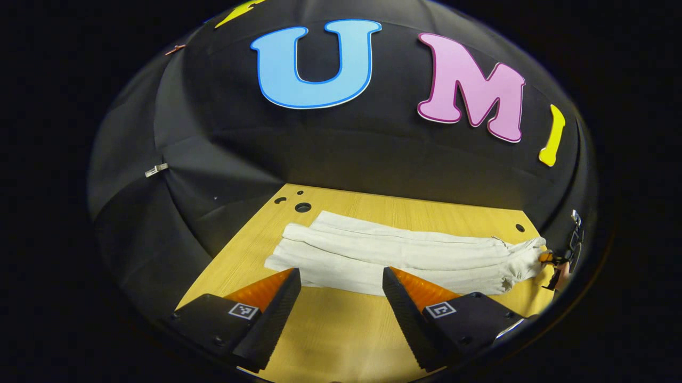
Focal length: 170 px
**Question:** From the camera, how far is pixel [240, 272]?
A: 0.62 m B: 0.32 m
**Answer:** B

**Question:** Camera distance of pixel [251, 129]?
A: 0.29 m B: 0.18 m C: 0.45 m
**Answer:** C

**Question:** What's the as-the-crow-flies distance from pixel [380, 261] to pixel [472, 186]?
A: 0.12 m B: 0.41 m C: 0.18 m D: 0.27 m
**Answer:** B

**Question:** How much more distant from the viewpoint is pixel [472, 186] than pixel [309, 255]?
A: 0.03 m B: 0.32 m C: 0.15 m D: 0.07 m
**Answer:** D

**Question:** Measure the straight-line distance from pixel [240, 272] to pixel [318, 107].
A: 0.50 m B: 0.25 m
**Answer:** A

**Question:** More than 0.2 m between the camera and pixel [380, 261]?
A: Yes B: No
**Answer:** A

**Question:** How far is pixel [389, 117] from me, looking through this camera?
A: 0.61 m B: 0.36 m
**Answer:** B

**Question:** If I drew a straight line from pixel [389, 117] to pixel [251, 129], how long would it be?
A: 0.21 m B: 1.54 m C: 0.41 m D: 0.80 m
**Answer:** C

